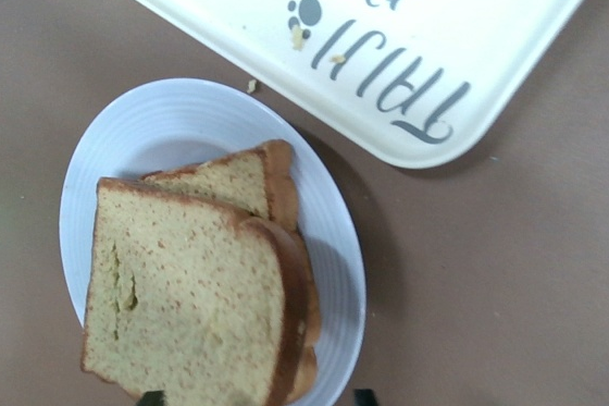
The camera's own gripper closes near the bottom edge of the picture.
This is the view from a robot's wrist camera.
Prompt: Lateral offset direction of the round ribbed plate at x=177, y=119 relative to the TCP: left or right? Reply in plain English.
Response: In this image, the round ribbed plate at x=177, y=119 sits on the gripper's left.

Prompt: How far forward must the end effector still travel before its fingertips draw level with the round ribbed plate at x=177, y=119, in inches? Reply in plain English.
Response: Along where the gripper points, the separation between its tips and the round ribbed plate at x=177, y=119 is 3.1 inches.

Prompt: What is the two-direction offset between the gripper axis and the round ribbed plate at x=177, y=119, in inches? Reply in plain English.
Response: To center the round ribbed plate at x=177, y=119 on the tool axis, the gripper moves 1.9 inches left and 4.8 inches up.

